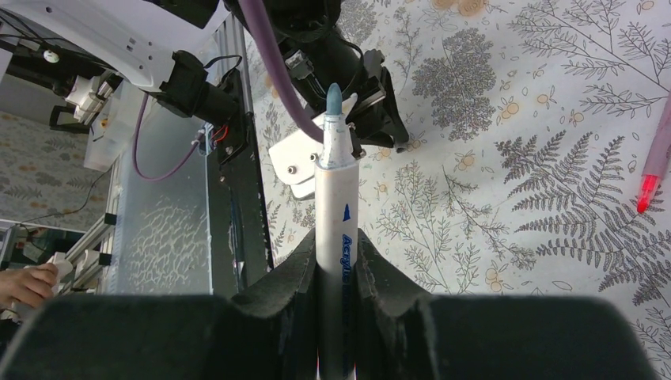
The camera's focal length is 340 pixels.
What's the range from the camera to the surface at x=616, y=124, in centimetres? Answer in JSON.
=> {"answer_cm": 25.6}
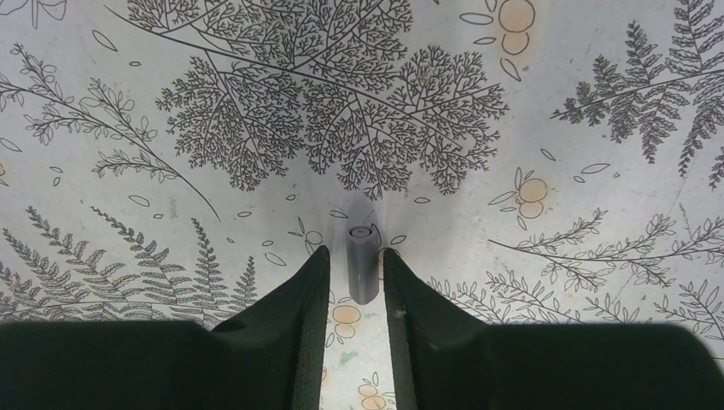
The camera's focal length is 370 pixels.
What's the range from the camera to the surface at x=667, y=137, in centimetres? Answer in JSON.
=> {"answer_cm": 12.3}
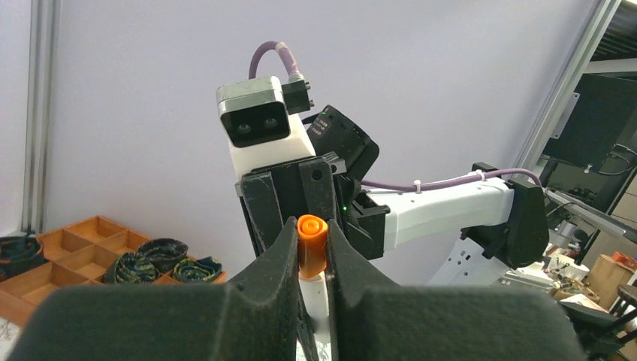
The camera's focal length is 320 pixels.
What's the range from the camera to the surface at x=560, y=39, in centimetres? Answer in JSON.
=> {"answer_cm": 66.7}
